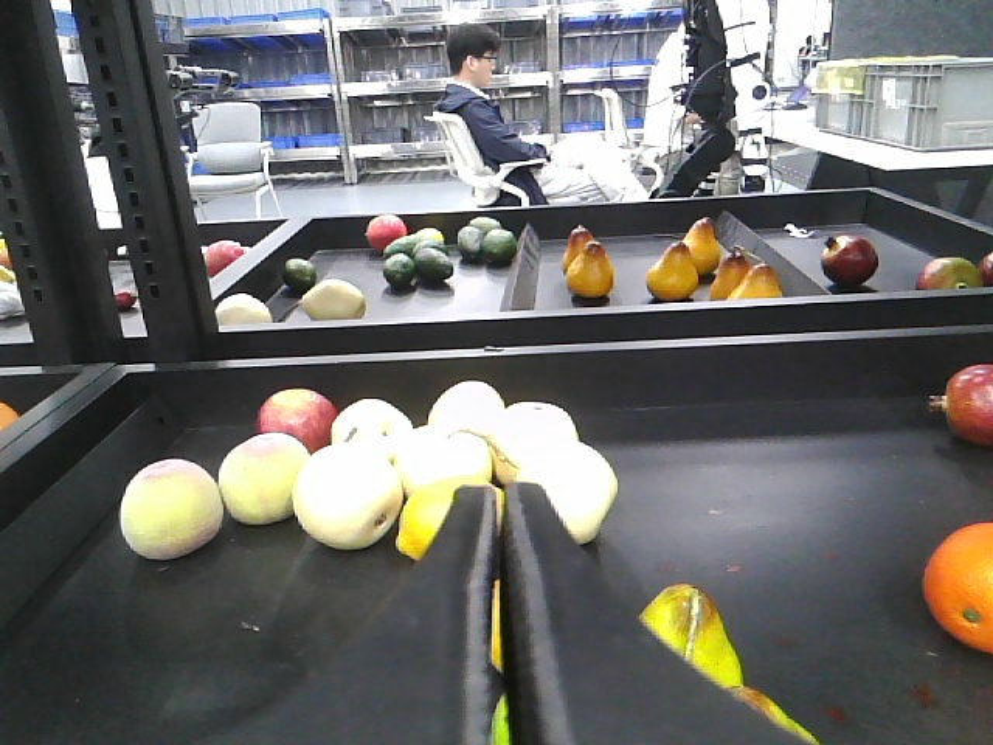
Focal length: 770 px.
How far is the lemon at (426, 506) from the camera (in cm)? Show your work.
Actual size: about 6.0 cm
Endpoints: (403, 553), (440, 480)
Apparent size = sqrt((440 - 403)^2 + (553 - 480)^2) = 82 px
Distance = focal length * actual size / apparent size = 770 * 6.0 / 82 = 56.3 cm
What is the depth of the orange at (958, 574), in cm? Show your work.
Actual size: about 6.5 cm
Endpoints: (958, 530), (958, 638)
Apparent size = 638 - 530 = 108 px
Distance = focal length * actual size / apparent size = 770 * 6.5 / 108 = 46.3 cm
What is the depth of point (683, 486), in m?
0.677
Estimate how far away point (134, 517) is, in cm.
59.9
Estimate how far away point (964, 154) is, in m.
1.934
